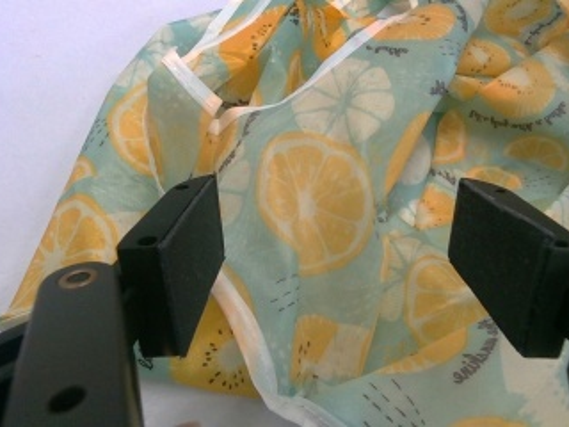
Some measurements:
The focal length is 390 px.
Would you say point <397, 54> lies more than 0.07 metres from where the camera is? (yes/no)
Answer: yes
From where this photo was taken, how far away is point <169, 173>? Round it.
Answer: Along the camera's viewing axis, point <169, 173> is 0.15 metres out.
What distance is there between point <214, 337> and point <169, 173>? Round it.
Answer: Between point <214, 337> and point <169, 173>, the distance is 0.06 metres.
